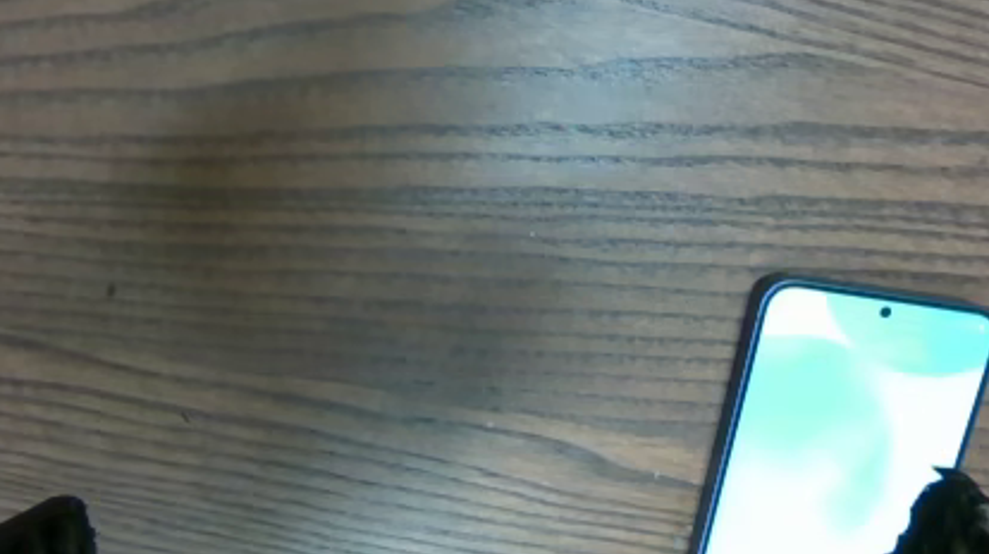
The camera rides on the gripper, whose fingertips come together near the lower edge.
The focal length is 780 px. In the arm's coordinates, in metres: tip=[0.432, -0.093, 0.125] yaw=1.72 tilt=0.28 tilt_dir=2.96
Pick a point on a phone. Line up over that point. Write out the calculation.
Phone: at (861, 371)
Spot straight below the gripper: (439, 299)
Error right in the picture ≈ 0.124 m
Error up in the picture ≈ -0.021 m
Picture right, in the arm's axes = (cos(yaw), sin(yaw)) = (cos(1.72), sin(1.72)) = (-0.149, 0.989)
Picture up, in the arm's axes = (-sin(yaw), cos(yaw)) = (-0.989, -0.149)
Move = error right * picture right + error up * picture up = 0.124 * (-0.149, 0.989) + (-0.021) * (-0.989, -0.149) = (0.002, 0.126) m
Target = tip + move = (0.432, -0.093) + (0.002, 0.126) = (0.434, 0.033) m
Distance to move = sqrt(0.002^2 + 0.126^2) = 0.126 m
Lined up before moving (within 0.02 m)? 0.126 >= 0.02, so no
